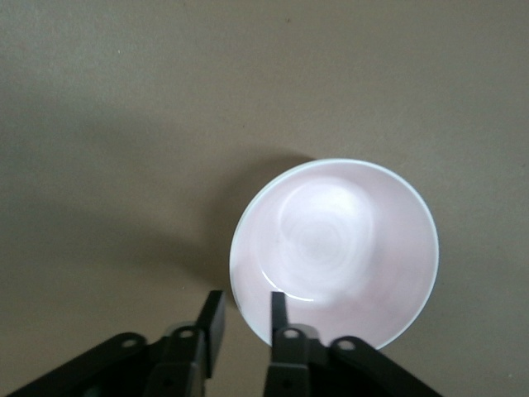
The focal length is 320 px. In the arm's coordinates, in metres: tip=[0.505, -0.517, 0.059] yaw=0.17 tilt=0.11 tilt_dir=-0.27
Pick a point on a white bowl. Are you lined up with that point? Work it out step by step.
White bowl: at (336, 235)
Spot straight below the gripper: (246, 312)
Gap right in the image ≈ 0.060 m
Gap up in the image ≈ 0.033 m
Image right, in the arm's axes = (cos(yaw), sin(yaw)) = (cos(0.17), sin(0.17)) = (0.986, 0.169)
Image up, in the arm's axes = (-sin(yaw), cos(yaw)) = (-0.169, 0.986)
Move = gap right * image right + gap up * image up = 0.060 * (0.986, 0.169) + 0.033 * (-0.169, 0.986) = (0.054, 0.043) m
Goal = tip + move = (0.505, -0.517) + (0.054, 0.043) = (0.559, -0.474) m
Length of the move = sqrt(0.054^2 + 0.043^2) = 0.069 m
Lined up (within 0.02 m)? 0.069 >= 0.02, so no
